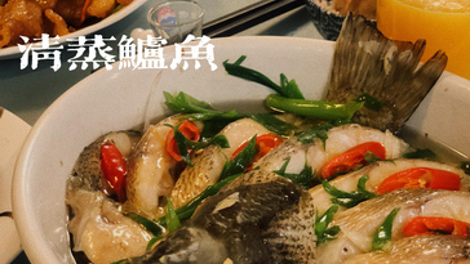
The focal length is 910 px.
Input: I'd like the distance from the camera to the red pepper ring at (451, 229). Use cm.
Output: 48.5 cm.
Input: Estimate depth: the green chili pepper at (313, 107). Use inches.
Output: 22.2 in.
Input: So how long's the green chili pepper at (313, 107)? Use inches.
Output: 2.3 in.
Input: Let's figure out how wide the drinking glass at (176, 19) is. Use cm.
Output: 3.9 cm.
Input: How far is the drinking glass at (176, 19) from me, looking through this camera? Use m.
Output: 0.670 m.
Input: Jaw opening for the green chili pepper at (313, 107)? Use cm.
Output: 1.0 cm.
